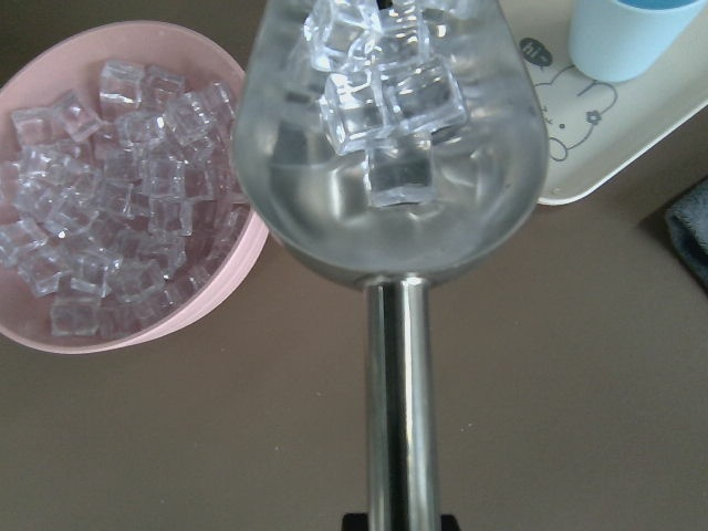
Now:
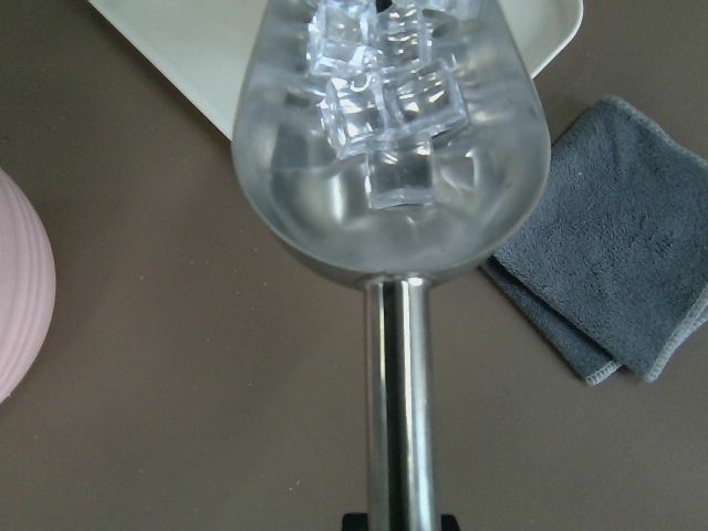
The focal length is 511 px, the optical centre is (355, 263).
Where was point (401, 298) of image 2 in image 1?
moved
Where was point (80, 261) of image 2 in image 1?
hidden
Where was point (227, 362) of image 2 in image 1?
hidden
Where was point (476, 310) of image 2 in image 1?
[665, 288]
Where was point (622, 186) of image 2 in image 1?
out of view
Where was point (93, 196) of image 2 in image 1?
hidden
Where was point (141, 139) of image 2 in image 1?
hidden
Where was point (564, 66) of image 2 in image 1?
out of view
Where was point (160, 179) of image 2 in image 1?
hidden
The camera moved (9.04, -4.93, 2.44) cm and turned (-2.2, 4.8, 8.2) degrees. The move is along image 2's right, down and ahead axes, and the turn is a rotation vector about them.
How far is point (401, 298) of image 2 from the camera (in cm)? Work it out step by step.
Same point in image 1: it moved, so can't triangulate
Depth by eye ≈ 12.1 cm
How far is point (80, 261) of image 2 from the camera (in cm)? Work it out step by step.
Same point in image 1: hidden, so can't triangulate
Depth by eye ≈ 33.8 cm
